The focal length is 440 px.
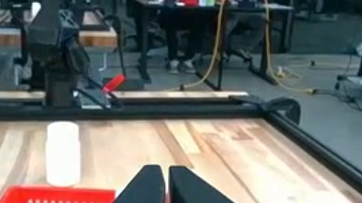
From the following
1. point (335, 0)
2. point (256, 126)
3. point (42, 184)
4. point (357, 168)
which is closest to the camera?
point (42, 184)

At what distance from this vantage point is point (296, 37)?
4.796 meters

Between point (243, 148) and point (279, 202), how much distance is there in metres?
0.157

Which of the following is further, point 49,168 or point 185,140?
point 185,140

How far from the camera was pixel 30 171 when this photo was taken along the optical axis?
1.755 feet

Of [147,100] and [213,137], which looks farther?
[147,100]

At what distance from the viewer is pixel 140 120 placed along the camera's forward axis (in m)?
0.748

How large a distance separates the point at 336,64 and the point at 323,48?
0.231m

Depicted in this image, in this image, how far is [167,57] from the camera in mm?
4039

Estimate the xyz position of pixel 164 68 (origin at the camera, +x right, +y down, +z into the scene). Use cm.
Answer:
(-16.5, -30.7, 416.0)

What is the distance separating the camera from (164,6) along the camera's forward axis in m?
3.684

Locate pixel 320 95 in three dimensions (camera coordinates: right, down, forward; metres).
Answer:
(1.204, -0.049, 4.027)

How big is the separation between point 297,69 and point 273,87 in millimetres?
796

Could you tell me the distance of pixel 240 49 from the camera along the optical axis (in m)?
4.348

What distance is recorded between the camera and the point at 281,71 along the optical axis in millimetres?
4600

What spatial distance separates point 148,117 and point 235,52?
144.03 inches

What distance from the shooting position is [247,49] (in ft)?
14.317
